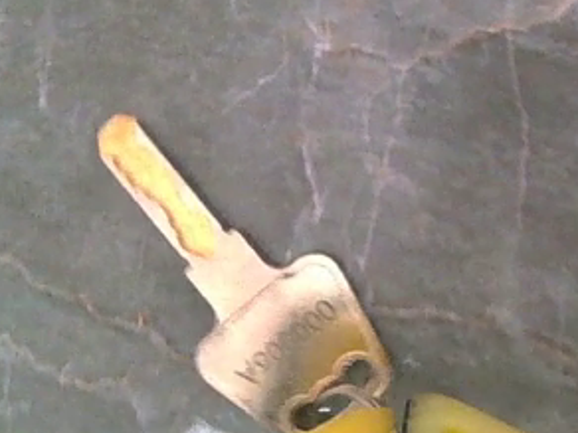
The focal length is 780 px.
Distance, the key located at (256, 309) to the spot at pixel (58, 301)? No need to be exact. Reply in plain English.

As the crow flies, the key located at (256, 309) to the spot at pixel (58, 301) is 3 cm.

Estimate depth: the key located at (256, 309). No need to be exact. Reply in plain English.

The key located at (256, 309) sits 11 cm from the camera.

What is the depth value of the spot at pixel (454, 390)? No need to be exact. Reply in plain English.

By my estimate, the spot at pixel (454, 390) is 11 cm from the camera.

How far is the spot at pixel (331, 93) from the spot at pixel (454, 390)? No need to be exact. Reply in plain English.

The distance separating the spot at pixel (331, 93) and the spot at pixel (454, 390) is roughly 4 cm.

